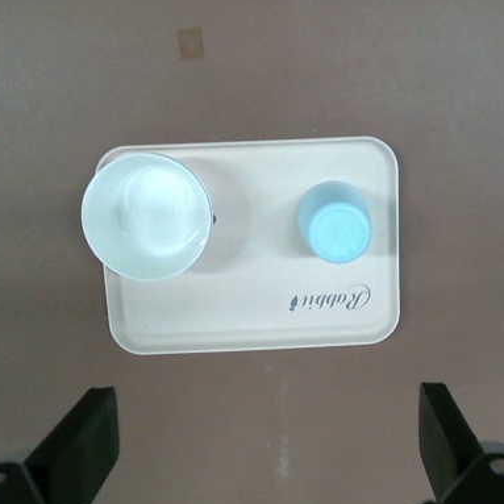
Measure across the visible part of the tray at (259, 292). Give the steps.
Physical size ≈ 22.1 cm
Opposite edges: (246, 143), (254, 349)
Size in pixels = √((254 − 246)² + (349 − 143)²) = 206 px
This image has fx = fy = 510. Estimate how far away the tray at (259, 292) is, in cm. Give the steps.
Distance = focal length × physical size / size in pixels = 510 × 22.1 / 206 = 54.7 cm
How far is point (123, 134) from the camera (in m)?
0.514
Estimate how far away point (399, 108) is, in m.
0.518
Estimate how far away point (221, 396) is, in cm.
55.8
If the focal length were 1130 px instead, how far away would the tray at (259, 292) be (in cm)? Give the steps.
Distance = focal length × physical size / size in pixels = 1130 × 22.1 / 206 = 121.2 cm
